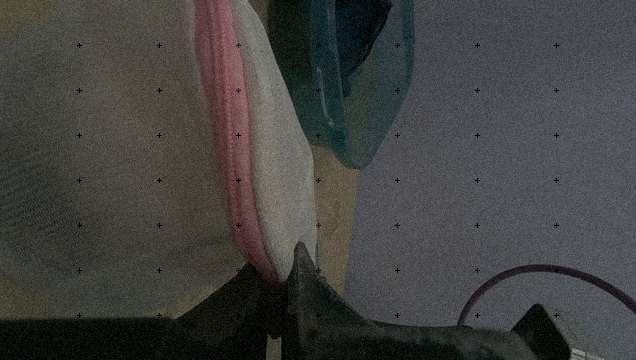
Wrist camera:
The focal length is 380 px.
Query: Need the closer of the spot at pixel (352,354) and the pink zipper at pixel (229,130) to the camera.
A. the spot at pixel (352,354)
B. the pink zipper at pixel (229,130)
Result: A.
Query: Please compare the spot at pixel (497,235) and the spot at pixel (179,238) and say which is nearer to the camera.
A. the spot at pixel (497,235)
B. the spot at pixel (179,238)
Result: B.
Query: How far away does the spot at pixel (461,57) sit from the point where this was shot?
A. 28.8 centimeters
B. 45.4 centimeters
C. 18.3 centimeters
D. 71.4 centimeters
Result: D.
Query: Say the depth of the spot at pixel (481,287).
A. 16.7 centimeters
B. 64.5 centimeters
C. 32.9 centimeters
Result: B.
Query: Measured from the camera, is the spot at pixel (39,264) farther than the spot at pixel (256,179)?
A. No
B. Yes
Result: B.
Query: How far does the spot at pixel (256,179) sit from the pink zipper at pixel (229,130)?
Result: 1.4 centimeters
